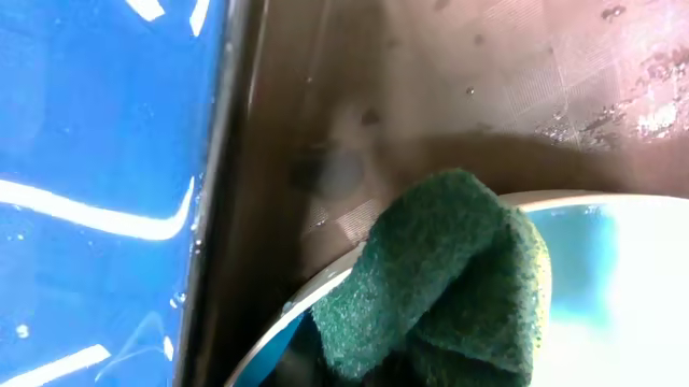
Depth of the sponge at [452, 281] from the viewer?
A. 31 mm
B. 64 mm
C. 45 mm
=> B
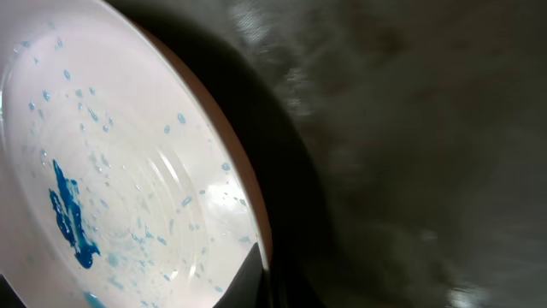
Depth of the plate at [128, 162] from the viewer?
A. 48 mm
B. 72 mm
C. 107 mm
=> C
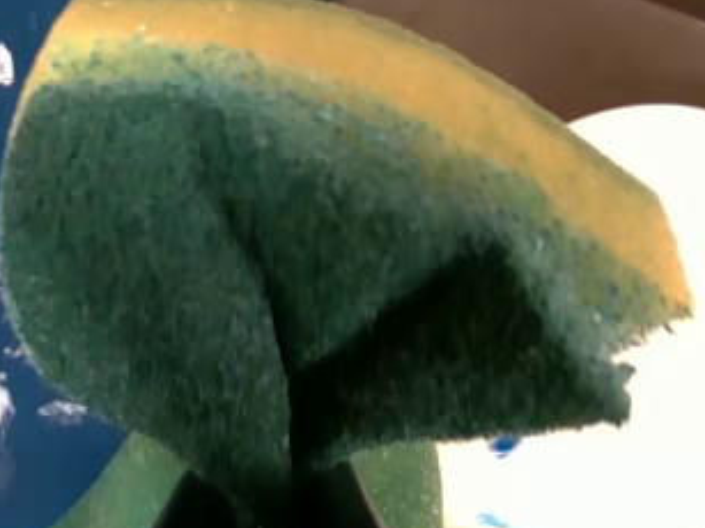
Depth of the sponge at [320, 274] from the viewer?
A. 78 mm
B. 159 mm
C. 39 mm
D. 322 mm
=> A
